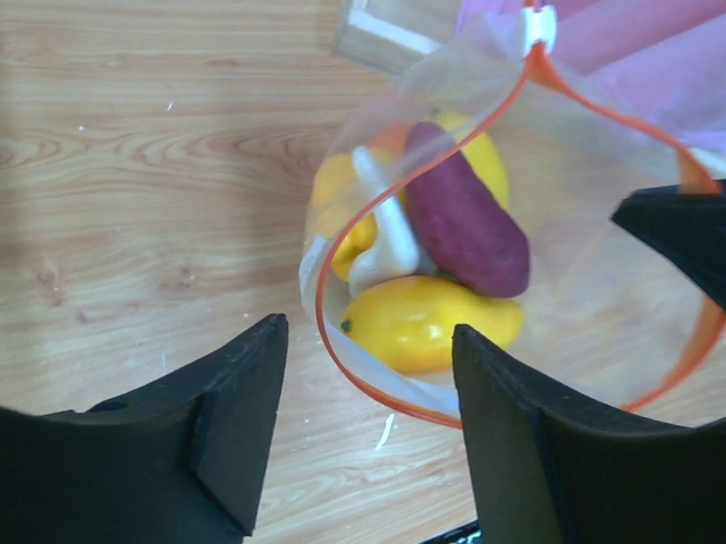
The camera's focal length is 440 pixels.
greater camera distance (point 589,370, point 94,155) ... point 589,370
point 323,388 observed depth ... 37.6 cm
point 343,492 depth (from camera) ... 37.9 cm
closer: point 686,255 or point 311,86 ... point 686,255
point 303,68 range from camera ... 37.7 cm
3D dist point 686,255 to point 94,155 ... 36.9 cm
